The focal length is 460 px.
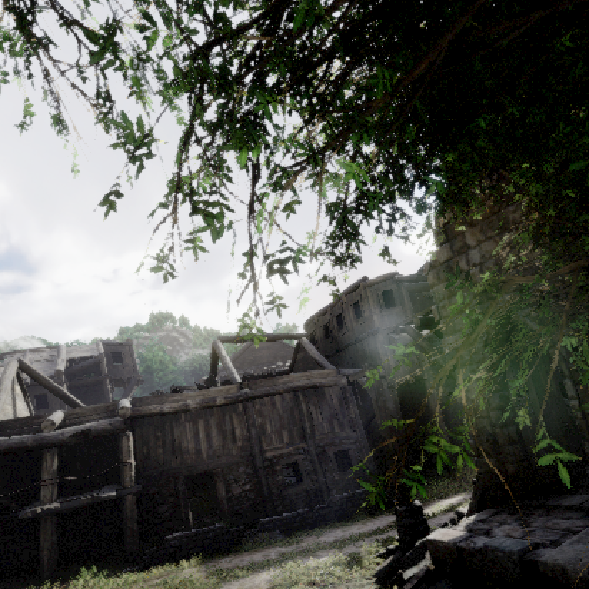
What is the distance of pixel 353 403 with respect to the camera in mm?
20884

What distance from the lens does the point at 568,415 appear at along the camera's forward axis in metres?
9.85

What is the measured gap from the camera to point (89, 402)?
114 ft

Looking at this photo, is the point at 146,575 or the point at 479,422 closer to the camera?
the point at 479,422

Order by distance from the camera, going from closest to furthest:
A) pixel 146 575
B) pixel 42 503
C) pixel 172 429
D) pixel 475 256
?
pixel 475 256, pixel 146 575, pixel 42 503, pixel 172 429

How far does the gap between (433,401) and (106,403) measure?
1517cm

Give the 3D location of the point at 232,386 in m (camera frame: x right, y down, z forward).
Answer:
(-2.60, 4.06, 19.78)

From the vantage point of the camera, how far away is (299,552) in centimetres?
1234

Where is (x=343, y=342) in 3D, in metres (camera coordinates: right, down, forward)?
(3.01, 2.93, 26.72)

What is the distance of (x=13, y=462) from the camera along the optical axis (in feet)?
54.7

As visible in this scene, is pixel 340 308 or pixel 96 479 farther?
pixel 340 308

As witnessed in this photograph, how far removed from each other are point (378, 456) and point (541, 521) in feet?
66.7

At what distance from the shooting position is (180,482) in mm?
17744

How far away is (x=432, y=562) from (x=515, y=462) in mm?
2789

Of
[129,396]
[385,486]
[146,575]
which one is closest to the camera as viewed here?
[146,575]

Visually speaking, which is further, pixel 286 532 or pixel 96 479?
pixel 96 479

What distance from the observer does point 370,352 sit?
23.9 m

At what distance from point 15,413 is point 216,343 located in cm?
940

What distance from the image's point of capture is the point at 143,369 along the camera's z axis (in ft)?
177

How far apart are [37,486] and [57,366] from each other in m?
15.1

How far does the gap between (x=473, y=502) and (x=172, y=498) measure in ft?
38.3

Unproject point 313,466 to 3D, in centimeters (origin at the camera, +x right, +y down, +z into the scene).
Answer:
(90, 755, 1939)

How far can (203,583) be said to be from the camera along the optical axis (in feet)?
33.8
